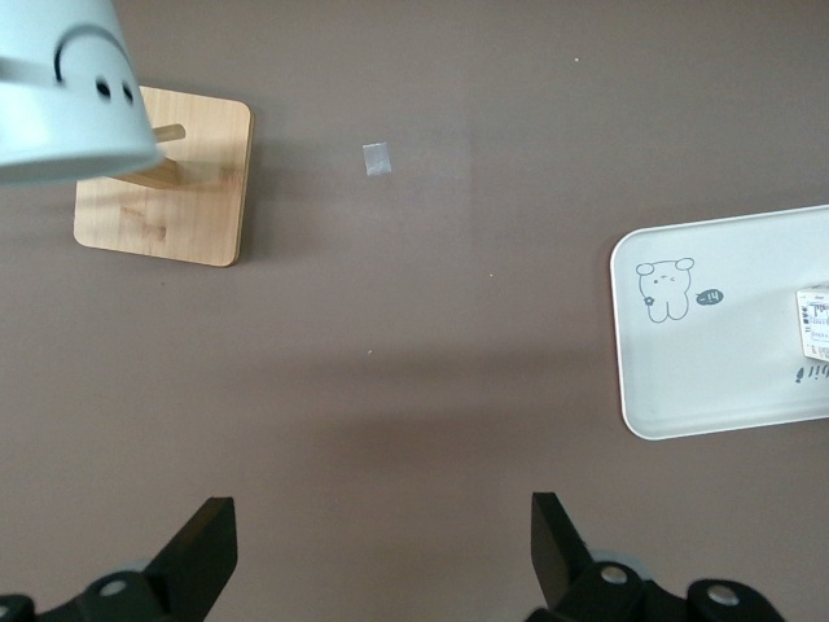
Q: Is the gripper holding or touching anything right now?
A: No, the gripper's fingers are open with nothing between them.
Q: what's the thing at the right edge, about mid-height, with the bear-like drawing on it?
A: a white tray with rounded corners
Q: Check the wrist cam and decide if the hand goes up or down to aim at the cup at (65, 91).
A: Up in the wrist-cam view.
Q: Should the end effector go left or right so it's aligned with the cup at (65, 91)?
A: Left.
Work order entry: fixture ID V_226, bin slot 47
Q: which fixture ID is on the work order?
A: The fixture ID is V_226.
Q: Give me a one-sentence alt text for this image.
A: Overhead view of a brownish-gray surface with a light-colored cup on a wooden stand, a white tray with a small box on it, and black gripper fingers at the bottom.
